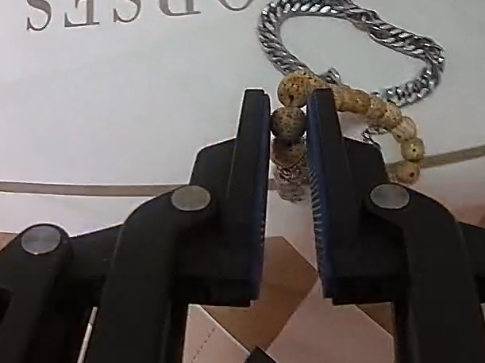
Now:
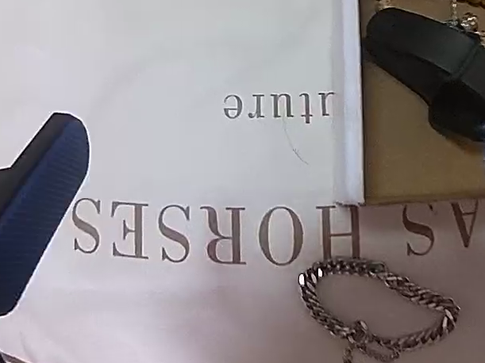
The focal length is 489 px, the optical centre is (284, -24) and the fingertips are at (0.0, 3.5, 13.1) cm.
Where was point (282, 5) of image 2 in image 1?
out of view
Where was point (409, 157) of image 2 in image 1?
out of view
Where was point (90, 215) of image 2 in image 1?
out of view
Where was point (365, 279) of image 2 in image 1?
[330, 18]
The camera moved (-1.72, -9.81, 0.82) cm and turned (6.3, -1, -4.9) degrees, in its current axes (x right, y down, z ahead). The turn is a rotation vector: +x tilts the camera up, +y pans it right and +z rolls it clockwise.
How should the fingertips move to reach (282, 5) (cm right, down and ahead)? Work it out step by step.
Match in image 1: out of view, so can't triangulate
Depth by eye ~ 25.3 cm
Right of the camera = (x - centre x) * depth / focal length = (282 - 284) * 25.3 / 489 = -0.1 cm
Down from the camera = (y - centre y) * depth / focal length = (5 - (-24)) * 25.3 / 489 = 1.5 cm
From the fingertips = (right, down, depth) - fingertips = (-0.1, 1.5, 25.3) - (0.0, 3.5, 13.1) = (-0.1, -2.0, 12.2) cm
Is that point where the fingertips would close? no
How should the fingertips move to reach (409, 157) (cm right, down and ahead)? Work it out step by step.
Match in image 1: out of view, so can't triangulate
Depth by eye ~ 21.6 cm
Right of the camera ~ 6.0 cm
Down from the camera ~ 8.6 cm
From the fingertips = (right, down, depth) - fingertips = (6.0, 8.6, 21.6) - (0.0, 3.5, 13.1) = (6.0, 5.1, 8.5) cm
Is that point where the fingertips would close? no
